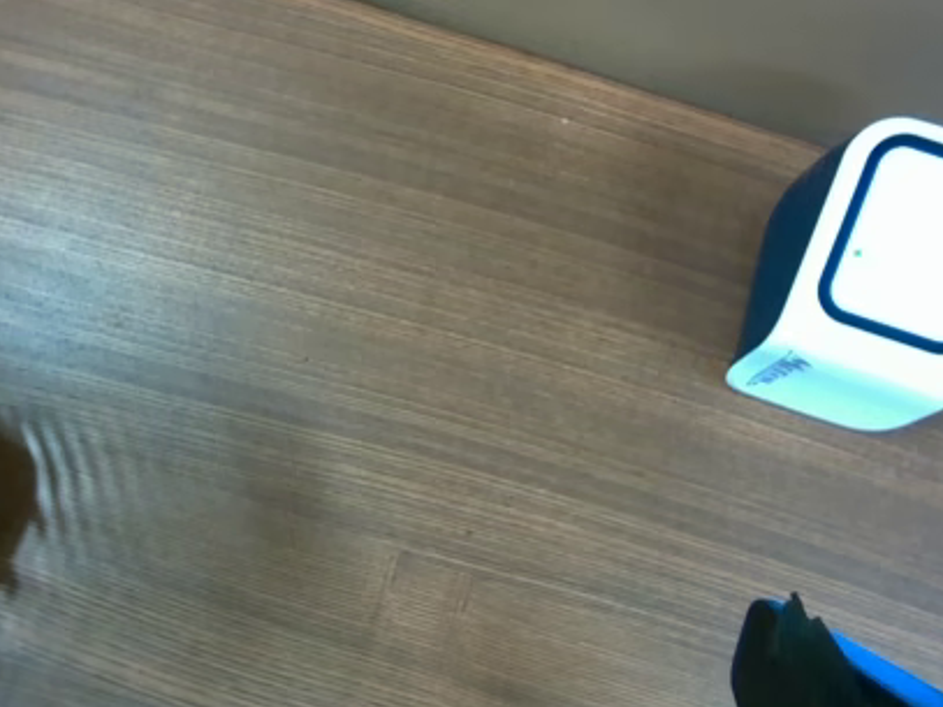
Would the gripper still be short of the white barcode scanner after advancing 30 cm in the direction it points?
A: Yes
B: No
B
Is the target, the white barcode scanner, left or right of where the fingers are?
A: right
B: left
A
